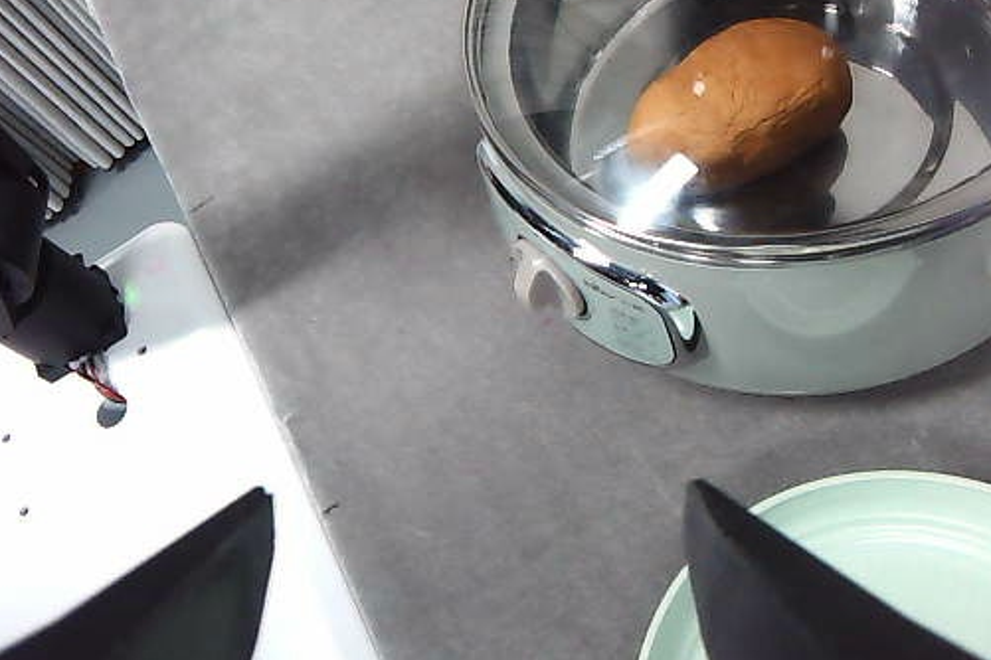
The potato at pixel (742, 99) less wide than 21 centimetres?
Yes

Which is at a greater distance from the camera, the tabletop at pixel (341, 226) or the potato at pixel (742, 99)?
The tabletop

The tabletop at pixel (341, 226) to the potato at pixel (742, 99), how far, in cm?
24.5 centimetres

